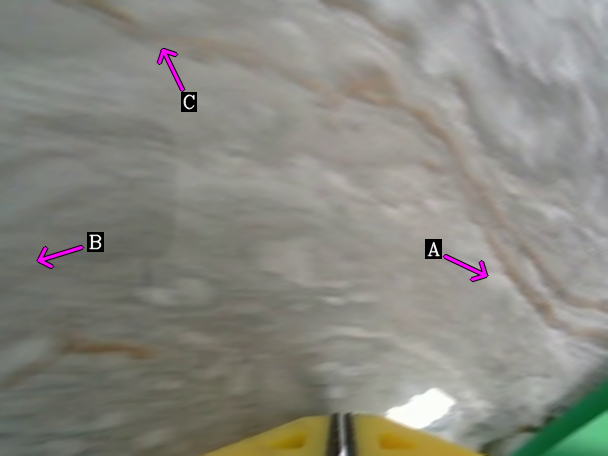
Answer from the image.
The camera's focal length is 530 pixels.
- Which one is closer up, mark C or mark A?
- mark C
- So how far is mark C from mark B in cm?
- 3.5 centimetres
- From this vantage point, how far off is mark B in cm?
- 7.7 centimetres
